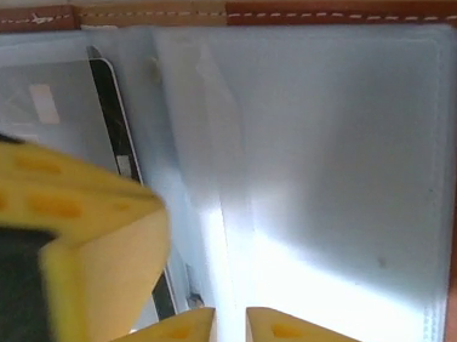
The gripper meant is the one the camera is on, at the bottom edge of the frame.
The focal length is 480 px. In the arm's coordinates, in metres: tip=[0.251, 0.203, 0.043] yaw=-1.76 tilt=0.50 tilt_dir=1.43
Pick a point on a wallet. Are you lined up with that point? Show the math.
Wallet: pixel (341, 150)
Going straight down, the gripper lands at: (290, 245)
Gap right in the picture ≈ 0.010 m
Gap up in the picture ≈ 0.028 m
Picture right, in the arm's axes = (cos(yaw), sin(yaw)) = (cos(-1.76), sin(-1.76)) = (-0.188, -0.982)
Picture up, in the arm's axes = (-sin(yaw), cos(yaw)) = (0.982, -0.188)
Move = gap right × picture right + gap up × picture up = 0.010 × (-0.188, -0.982) + 0.028 × (0.982, -0.188) = (0.026, -0.015) m
New position = tip + move = (0.251, 0.203) + (0.026, -0.015) = (0.277, 0.188) m
Distance to move = √(0.026² + (-0.015)²) = 0.030 m
Lined up (within 0.02 m)? 0.030 ≥ 0.02, so no
